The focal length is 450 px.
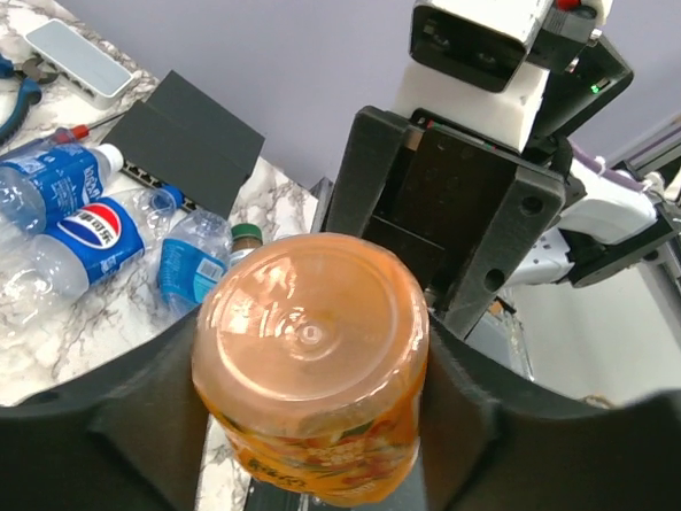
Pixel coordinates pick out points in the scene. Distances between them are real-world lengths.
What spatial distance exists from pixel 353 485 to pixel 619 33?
2.144 ft

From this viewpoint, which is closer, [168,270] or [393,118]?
[393,118]

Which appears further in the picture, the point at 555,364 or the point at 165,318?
the point at 555,364

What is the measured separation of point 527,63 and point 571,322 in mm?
2424

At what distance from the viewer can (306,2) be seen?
581 mm

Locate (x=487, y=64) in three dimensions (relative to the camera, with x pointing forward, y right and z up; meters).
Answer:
(0.163, 0.053, 0.069)

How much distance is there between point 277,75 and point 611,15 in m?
0.435

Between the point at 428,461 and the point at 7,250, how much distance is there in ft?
1.347

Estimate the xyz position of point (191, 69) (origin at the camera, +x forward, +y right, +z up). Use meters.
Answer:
(0.651, -0.218, 0.271)

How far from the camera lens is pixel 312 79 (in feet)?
2.134

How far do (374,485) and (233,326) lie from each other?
2.53 inches

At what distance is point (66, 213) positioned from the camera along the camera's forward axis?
1.279ft

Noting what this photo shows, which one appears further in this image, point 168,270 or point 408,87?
point 168,270

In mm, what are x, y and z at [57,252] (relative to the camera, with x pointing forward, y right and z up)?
(355, -226, 3)

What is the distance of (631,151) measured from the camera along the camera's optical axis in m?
0.666

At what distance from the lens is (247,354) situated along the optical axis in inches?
4.21

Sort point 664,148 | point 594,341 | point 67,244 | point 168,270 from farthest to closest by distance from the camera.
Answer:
point 594,341, point 664,148, point 168,270, point 67,244

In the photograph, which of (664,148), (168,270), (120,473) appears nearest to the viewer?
(120,473)

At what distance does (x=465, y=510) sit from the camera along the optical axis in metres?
0.081

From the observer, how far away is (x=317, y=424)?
96mm

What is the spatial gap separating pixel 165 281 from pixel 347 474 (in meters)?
0.347

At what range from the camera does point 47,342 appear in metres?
0.362

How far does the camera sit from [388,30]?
597 millimetres
